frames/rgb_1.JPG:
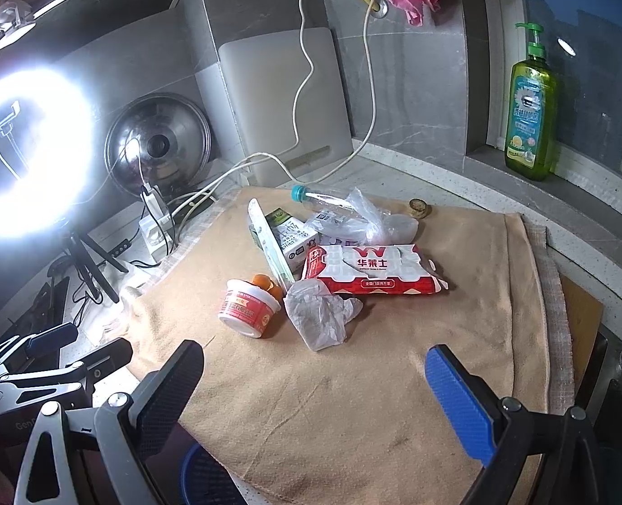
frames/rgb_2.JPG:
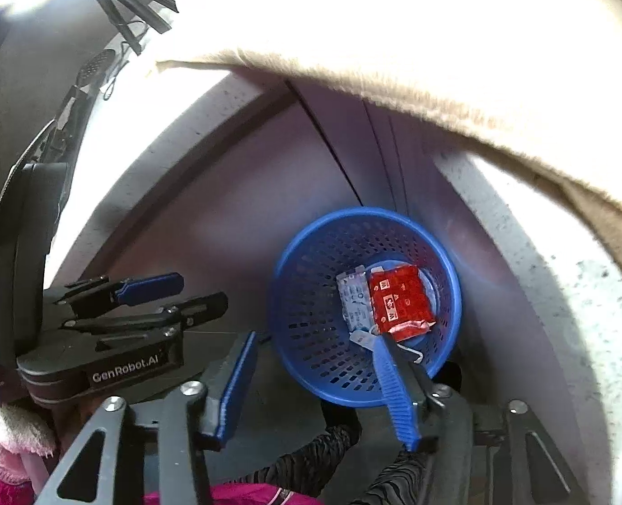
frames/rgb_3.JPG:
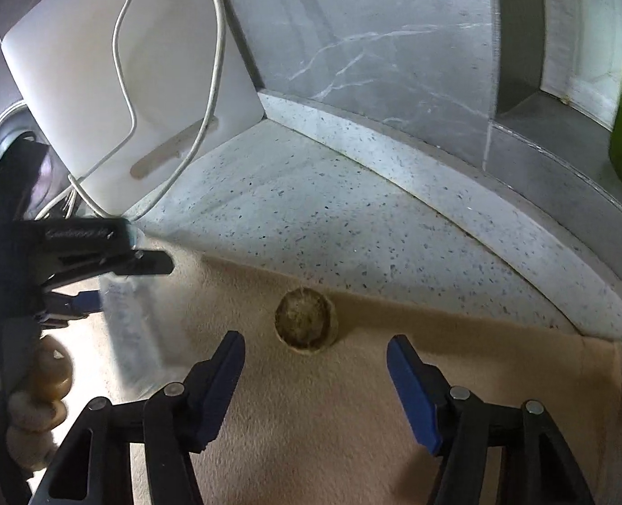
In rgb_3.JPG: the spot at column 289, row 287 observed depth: 18 cm
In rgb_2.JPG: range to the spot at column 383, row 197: 41 cm
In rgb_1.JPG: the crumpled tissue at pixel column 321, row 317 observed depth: 29 cm
